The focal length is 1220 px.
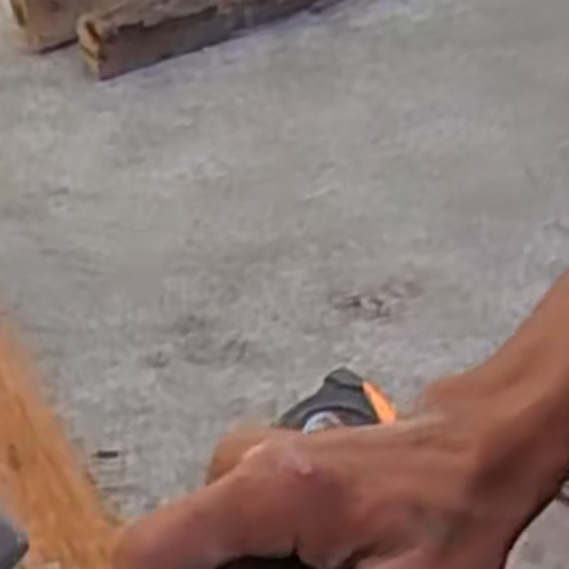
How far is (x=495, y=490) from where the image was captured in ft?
1.16

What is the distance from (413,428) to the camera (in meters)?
0.36

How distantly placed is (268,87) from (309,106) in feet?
0.14

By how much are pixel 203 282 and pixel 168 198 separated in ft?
0.33

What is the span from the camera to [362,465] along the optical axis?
0.33 m

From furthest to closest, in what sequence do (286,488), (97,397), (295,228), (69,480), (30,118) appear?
(30,118) > (295,228) > (97,397) > (69,480) > (286,488)

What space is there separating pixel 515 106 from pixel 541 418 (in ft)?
2.21

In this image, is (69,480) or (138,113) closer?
(69,480)

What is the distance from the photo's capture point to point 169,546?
0.31 m

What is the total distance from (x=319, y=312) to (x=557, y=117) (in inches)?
11.62

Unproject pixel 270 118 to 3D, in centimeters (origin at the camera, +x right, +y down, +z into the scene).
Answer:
(-1.2, -13.6, 100.9)

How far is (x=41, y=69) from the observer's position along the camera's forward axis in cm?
105.7

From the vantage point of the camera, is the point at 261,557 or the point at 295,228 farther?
the point at 295,228

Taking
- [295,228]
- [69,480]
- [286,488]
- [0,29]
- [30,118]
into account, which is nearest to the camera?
[286,488]

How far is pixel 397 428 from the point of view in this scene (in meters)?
0.36

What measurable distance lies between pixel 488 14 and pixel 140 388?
0.53 m

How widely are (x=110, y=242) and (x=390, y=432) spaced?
1.881ft

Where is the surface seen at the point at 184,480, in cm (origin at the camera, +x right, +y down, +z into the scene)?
(-6.1, 11.9, 73.8)

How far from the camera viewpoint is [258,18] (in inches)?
42.96

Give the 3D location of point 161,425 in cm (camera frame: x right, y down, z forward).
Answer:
(-7.8, 8.9, 76.6)

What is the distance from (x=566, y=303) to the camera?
1.361 feet

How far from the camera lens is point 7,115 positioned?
1006mm
